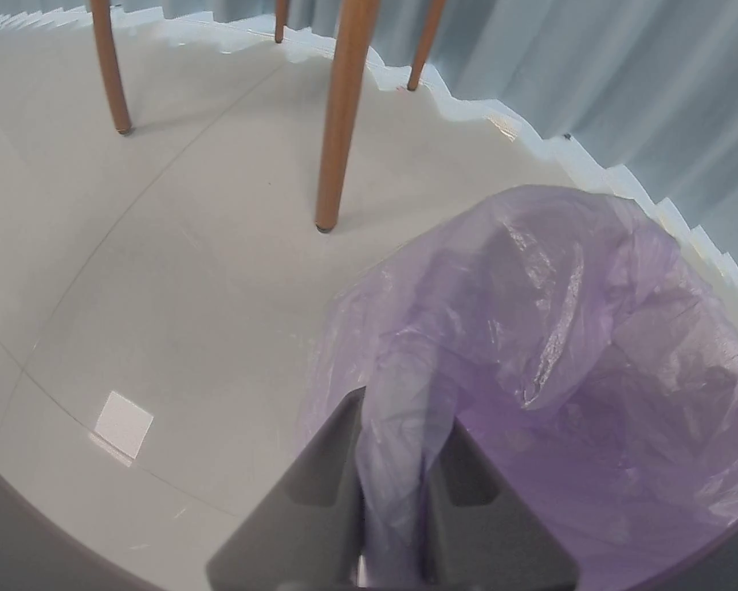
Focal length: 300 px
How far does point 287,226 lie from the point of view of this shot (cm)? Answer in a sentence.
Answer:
From the lens, point 287,226 is about 35.4 cm away.
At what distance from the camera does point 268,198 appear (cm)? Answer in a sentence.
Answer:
The estimated depth of point 268,198 from the camera is 36.4 cm.
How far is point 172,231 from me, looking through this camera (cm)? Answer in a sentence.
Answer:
The distance from the camera to point 172,231 is 31.8 cm.
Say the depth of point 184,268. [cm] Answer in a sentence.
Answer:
Point 184,268 lies at roughly 30.6 cm from the camera.
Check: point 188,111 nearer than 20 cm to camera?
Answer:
No.
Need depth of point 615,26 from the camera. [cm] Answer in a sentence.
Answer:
The z-distance from the camera to point 615,26 is 26.9 cm.
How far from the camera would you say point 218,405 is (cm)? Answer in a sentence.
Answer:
Judging by eye, point 218,405 is 26.8 cm from the camera.
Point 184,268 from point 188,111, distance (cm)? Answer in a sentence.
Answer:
As the crow flies, point 184,268 to point 188,111 is 29.7 cm.
